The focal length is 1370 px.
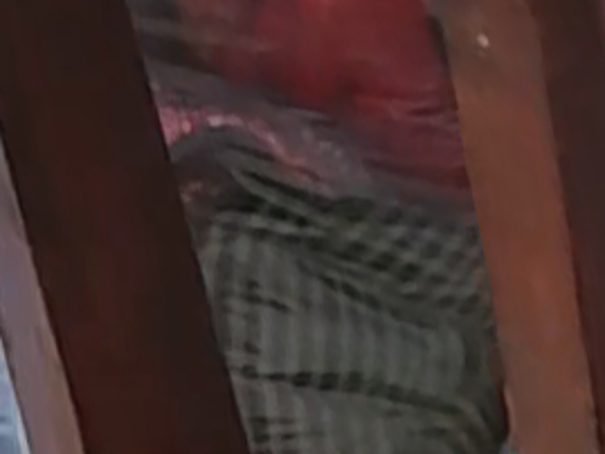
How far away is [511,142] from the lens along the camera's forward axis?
14.3cm

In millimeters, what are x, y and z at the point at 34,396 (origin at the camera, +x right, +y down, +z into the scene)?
(-51, 33, 266)

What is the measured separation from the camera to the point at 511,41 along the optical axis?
0.458 feet

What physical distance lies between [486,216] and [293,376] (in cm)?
49.9

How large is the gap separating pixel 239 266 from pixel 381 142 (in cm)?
9.5

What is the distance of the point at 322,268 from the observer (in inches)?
26.37

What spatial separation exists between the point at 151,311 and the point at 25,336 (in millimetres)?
28

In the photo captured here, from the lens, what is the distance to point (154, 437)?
0.286 meters

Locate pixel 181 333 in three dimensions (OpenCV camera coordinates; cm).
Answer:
(-2.5, 2.2, 27.9)

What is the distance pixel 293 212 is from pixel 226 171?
1.51 inches

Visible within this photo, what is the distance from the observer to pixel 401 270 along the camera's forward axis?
68.5 centimetres

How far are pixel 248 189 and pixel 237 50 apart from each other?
0.069m

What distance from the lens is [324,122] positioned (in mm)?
671

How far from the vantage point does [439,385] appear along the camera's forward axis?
2.256ft

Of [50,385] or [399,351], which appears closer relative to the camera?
[50,385]

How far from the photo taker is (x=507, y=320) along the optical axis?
15.9cm

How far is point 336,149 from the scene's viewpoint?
674 mm

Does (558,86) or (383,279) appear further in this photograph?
(383,279)

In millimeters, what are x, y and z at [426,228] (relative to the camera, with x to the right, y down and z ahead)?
(62, 1, 687)

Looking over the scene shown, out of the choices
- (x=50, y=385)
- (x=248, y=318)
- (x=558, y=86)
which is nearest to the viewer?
(x=558, y=86)

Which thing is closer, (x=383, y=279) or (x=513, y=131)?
(x=513, y=131)

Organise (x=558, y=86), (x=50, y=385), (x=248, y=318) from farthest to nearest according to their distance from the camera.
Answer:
(x=248, y=318) > (x=50, y=385) > (x=558, y=86)

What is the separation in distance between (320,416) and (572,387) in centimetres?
50.3
